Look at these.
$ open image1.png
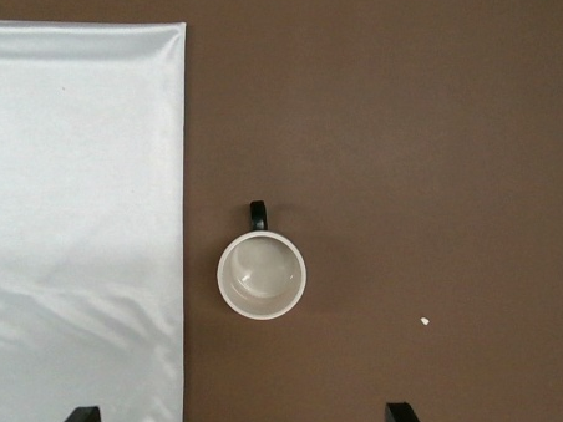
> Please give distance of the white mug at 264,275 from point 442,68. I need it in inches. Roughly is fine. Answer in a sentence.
In the real scene, the white mug at 264,275 and point 442,68 are separated by 13 inches, point to point.
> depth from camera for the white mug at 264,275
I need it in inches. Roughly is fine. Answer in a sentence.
In this image, the depth of the white mug at 264,275 is roughly 24 inches.
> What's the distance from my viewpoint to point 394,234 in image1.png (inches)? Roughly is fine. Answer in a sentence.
Point 394,234 in image1.png has a depth from the camera of 24 inches.
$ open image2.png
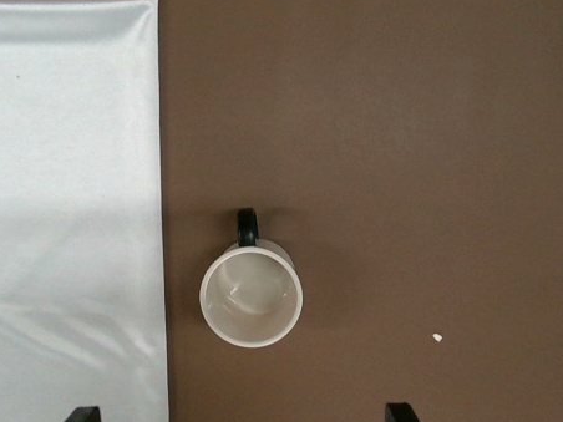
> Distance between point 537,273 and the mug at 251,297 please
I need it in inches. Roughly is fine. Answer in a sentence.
The segment joining point 537,273 and the mug at 251,297 has a length of 12 inches.
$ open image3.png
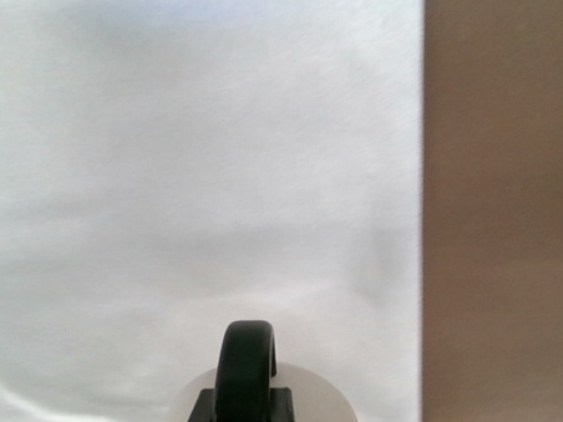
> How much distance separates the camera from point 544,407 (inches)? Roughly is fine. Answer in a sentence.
The distance from the camera to point 544,407 is 11 inches.
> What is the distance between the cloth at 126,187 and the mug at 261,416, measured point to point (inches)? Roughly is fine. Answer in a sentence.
In the real scene, the cloth at 126,187 and the mug at 261,416 are separated by 6 inches, point to point.
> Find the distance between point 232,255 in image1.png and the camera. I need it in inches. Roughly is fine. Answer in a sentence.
The z-distance from the camera to point 232,255 in image1.png is 23 inches.
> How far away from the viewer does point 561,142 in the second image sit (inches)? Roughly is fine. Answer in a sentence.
Relative to the camera, point 561,142 in the second image sits at a depth of 20 inches.
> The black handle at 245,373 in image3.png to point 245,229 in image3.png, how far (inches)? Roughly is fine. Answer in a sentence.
The actual distance between the black handle at 245,373 in image3.png and point 245,229 in image3.png is close to 4 inches.
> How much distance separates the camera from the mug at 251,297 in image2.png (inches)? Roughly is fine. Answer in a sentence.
Relative to the camera, the mug at 251,297 in image2.png sits at a depth of 21 inches.
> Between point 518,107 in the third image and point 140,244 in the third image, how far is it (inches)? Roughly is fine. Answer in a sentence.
Measured in 3D, the distance from point 140,244 in the third image to point 518,107 in the third image is 7 inches.
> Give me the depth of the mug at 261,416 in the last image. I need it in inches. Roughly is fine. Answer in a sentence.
The mug at 261,416 in the last image sits 5 inches from the camera.
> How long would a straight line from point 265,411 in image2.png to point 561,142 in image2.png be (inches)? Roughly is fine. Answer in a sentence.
The real-world distance between point 265,411 in image2.png and point 561,142 in image2.png is approximately 17 inches.
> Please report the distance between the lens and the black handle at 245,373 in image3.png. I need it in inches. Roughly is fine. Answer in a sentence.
The black handle at 245,373 in image3.png appears at a camera distance of 5 inches.
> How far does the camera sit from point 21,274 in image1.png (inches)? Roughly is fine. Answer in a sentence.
Judging by eye, point 21,274 in image1.png is 24 inches from the camera.
